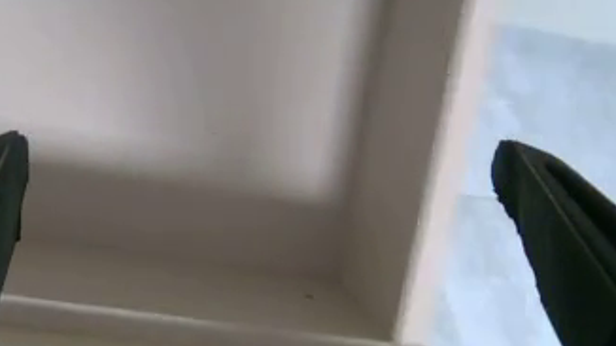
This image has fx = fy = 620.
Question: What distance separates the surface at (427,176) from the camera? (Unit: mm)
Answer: 383

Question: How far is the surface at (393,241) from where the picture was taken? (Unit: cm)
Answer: 41.4

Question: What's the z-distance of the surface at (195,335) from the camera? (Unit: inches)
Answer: 14.1

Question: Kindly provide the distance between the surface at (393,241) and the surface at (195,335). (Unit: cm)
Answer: 14.3

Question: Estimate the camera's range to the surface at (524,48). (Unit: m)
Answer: 0.915

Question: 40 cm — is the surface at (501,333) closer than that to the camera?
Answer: No.

